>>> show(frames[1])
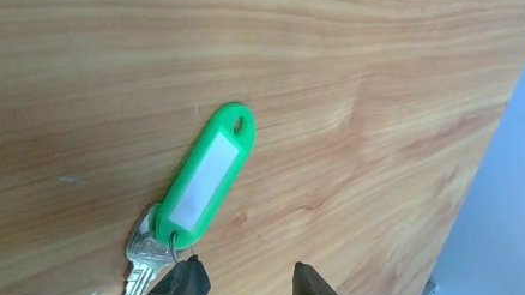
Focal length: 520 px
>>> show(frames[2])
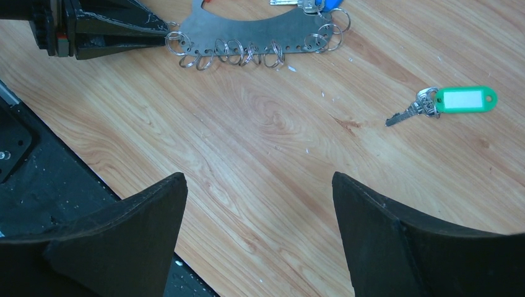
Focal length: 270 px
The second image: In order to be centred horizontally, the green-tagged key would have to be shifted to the left.
